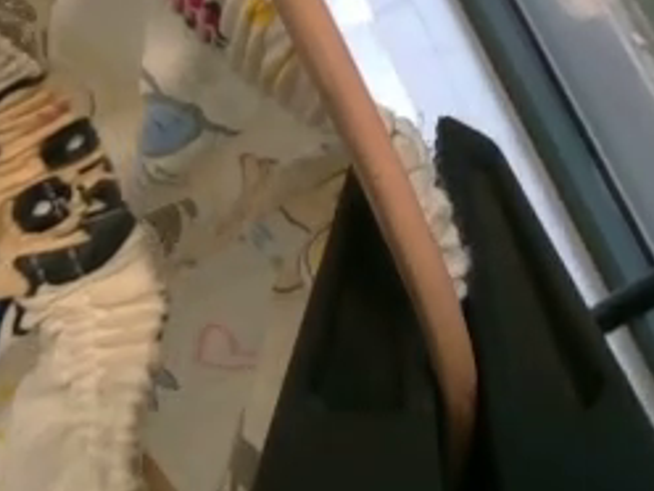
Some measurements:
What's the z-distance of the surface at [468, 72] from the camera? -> The camera is separated from the surface at [468, 72] by 5.3 ft.
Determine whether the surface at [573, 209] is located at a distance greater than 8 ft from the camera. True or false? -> false
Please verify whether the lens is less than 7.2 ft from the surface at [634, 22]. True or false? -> true
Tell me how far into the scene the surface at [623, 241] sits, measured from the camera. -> The surface at [623, 241] lies at roughly 5.0 ft from the camera.
